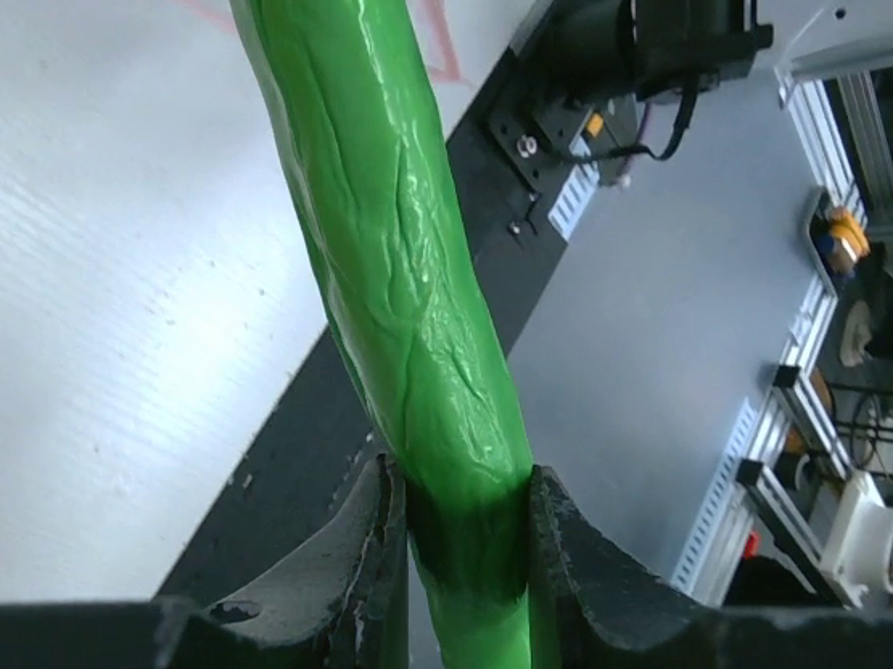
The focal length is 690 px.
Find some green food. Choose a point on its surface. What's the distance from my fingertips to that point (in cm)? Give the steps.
Where the fingertips would meet: pixel (474, 484), depth ≈ 14.9 cm
Green food: pixel (335, 57), depth ≈ 9.8 cm
Forward = object depth − fingertip depth = 9.8 − 14.9 = -5.1 cm
Right of the fingertips ≈ -1.9 cm
Down from the fingertips ≈ -6.7 cm
Distance = √(forward² + right² + down²) = √((-5.1)² + (-1.9)² + (-6.7)²) = 8.6 cm
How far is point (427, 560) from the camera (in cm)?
13.3
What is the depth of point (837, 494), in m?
0.97
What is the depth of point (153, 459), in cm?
33.2
